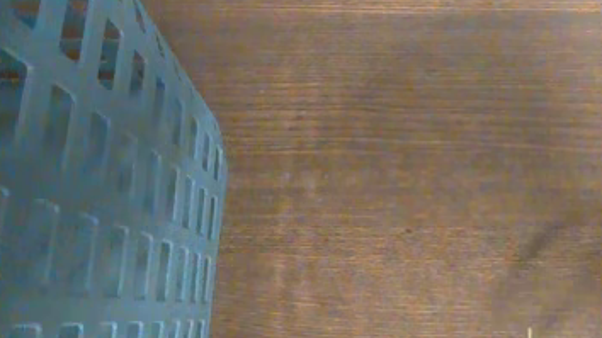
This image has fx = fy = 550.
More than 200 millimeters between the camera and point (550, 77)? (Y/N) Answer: Y
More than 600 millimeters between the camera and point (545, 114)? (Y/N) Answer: N
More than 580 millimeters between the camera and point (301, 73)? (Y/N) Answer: N
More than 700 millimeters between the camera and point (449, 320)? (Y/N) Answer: N
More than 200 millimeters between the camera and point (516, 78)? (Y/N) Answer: Y
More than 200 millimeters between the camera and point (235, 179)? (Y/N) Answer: Y
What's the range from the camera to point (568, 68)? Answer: Somewhere near 363 millimeters.
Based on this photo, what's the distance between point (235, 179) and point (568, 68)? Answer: 243 millimeters
